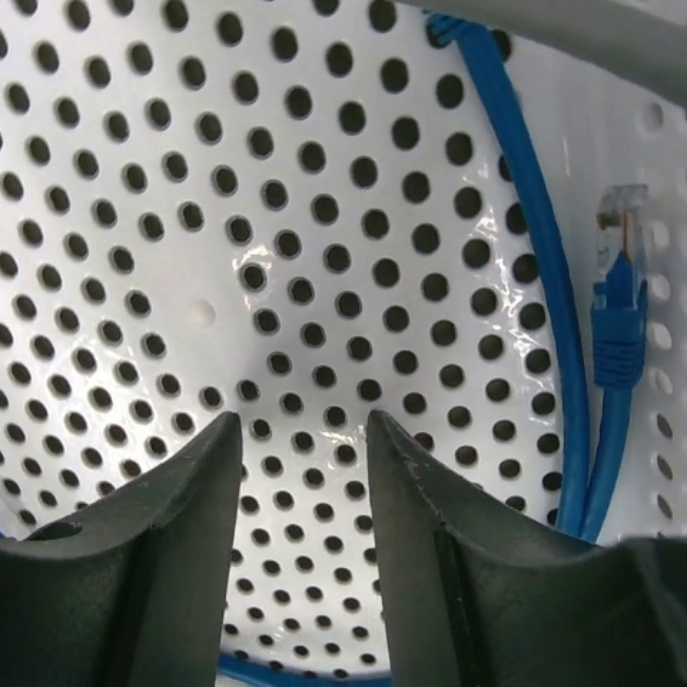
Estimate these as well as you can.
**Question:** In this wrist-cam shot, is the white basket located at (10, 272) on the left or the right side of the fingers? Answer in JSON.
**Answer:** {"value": "left"}

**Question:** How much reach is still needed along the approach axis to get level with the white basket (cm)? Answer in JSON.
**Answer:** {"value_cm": 3.2}

